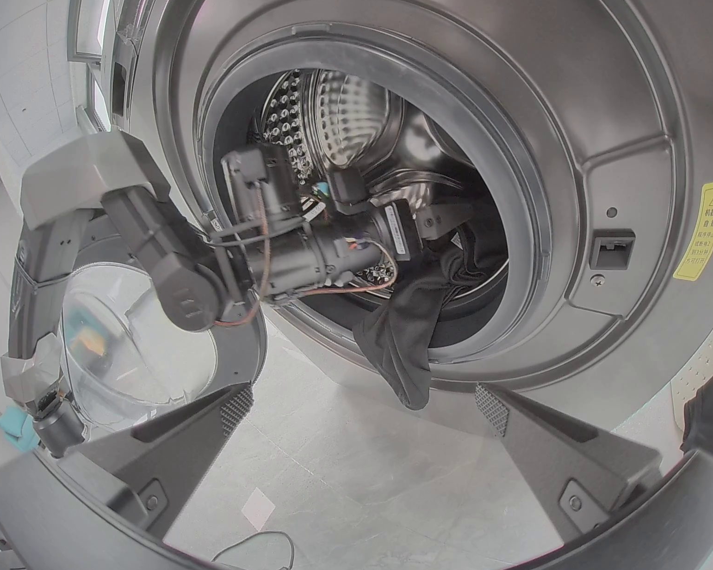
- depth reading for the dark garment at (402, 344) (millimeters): 259
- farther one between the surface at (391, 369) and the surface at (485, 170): surface at (391, 369)
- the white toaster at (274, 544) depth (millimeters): no white toaster visible
